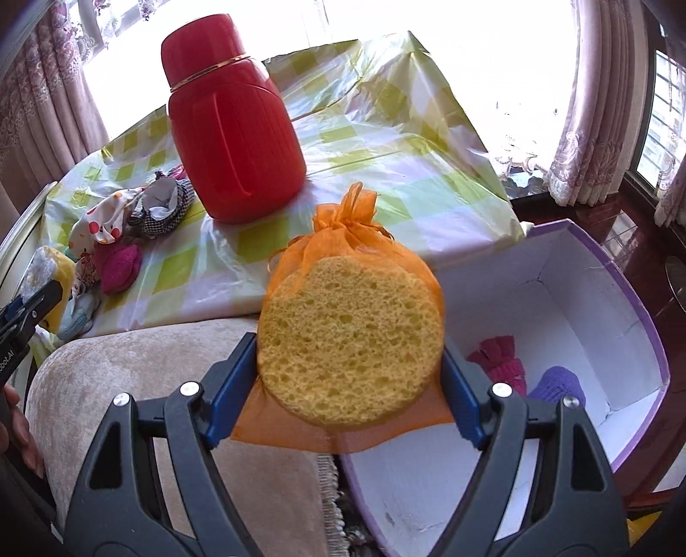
the spot at (399, 262) to the spot at (250, 285) straight line (centimeters) = 14
foreground pick, the spot at (322, 479) vs the spot at (372, 472) = spot at (322, 479)
farther item, the spot at (399, 262) vs the spot at (328, 163) = spot at (328, 163)
nearest pick (the spot at (335, 117), the spot at (250, 285)) = spot at (250, 285)
